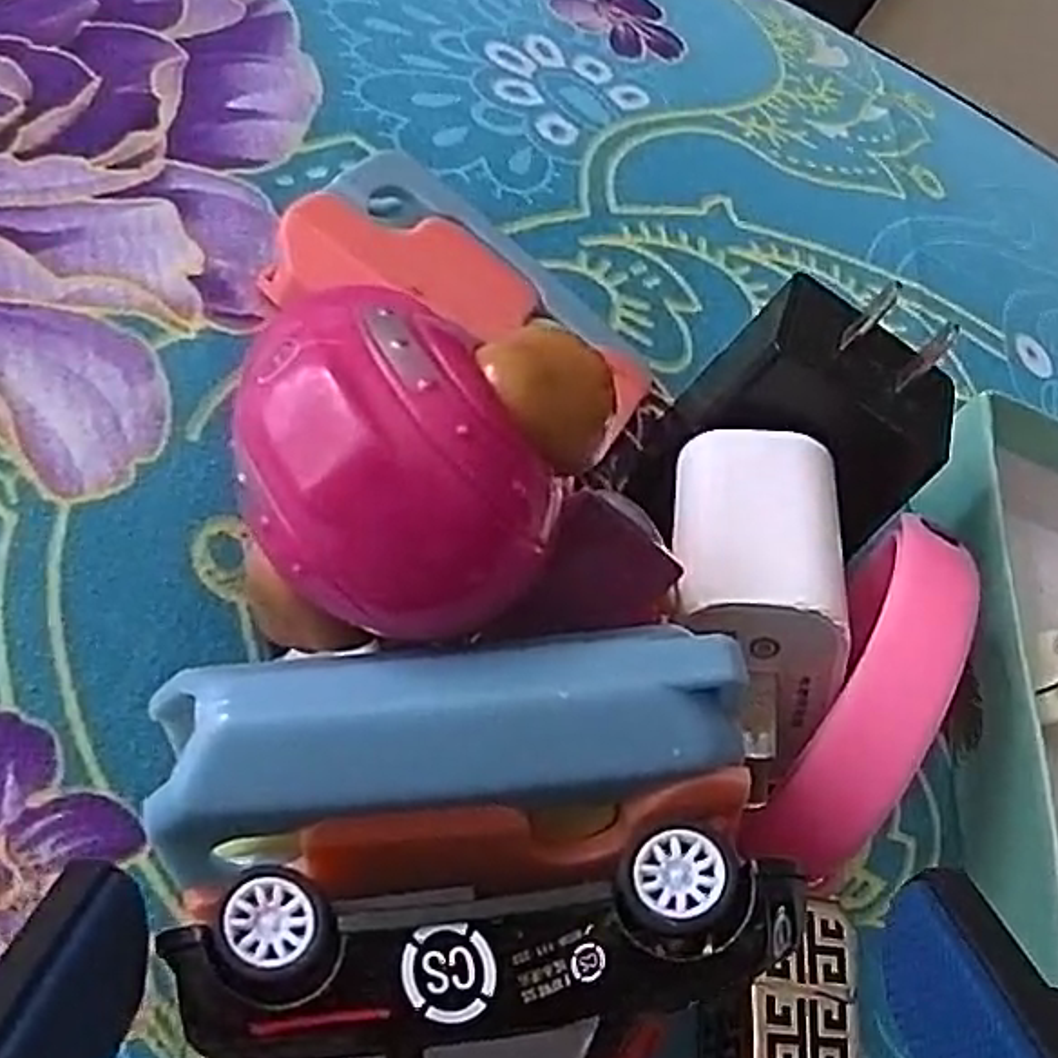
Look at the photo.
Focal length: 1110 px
Which side edge of the image is the white charger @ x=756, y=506 close to, right or left?
Right
If image x increased to the left instead, would the x of the pink round toy minus the x of the white charger be positive or negative?
Positive
